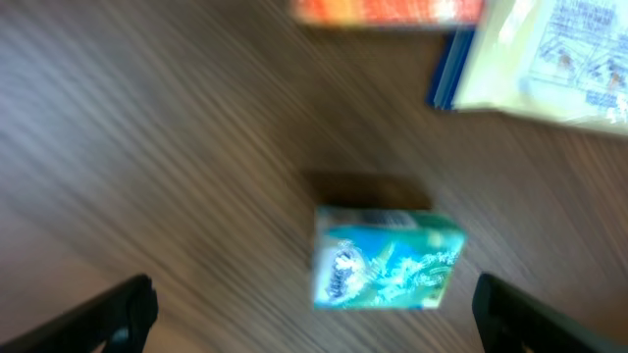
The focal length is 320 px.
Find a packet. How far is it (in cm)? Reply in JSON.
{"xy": [389, 250], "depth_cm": 15.2}
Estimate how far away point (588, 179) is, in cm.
19.4
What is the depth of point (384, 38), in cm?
14.6
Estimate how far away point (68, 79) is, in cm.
13.6
